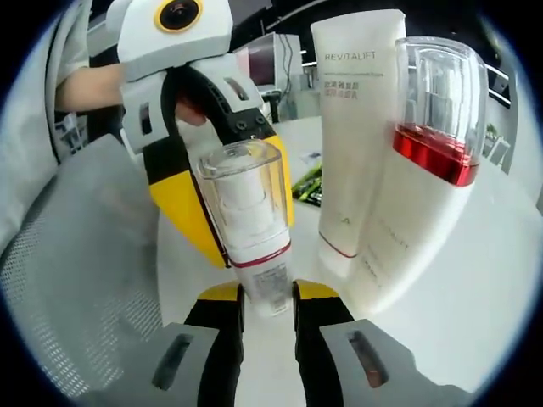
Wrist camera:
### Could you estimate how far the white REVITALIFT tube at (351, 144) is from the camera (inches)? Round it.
about 3 in

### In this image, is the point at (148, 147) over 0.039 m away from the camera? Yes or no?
yes

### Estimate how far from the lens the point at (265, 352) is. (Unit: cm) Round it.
about 10 cm

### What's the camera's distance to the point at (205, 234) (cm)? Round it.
about 7 cm

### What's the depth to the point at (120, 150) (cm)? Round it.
about 25 cm

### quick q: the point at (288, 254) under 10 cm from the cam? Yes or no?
yes

